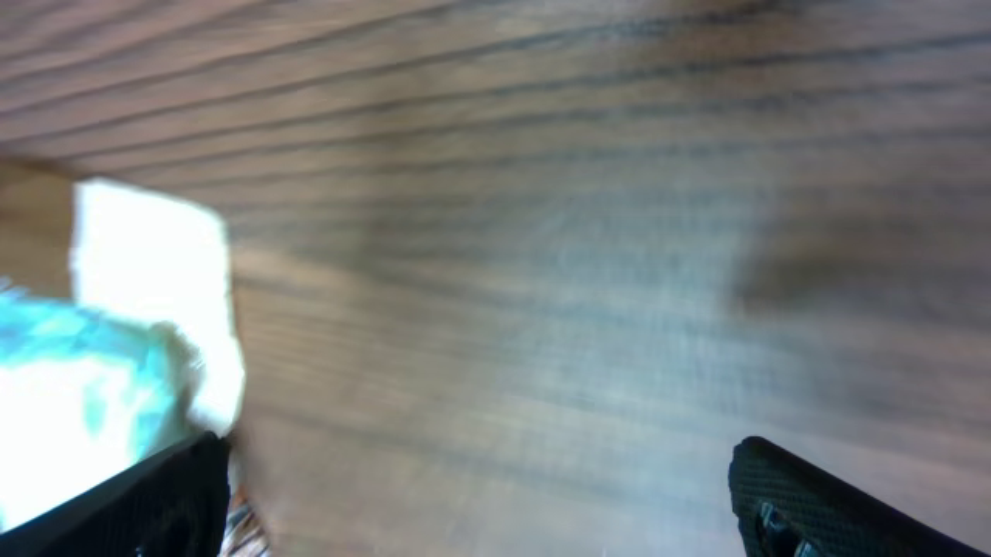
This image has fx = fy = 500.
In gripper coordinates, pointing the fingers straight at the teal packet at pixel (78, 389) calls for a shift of 12.8 centimetres to the left and 2.5 centimetres down.
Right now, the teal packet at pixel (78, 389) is 14.0 centimetres from the gripper tips.
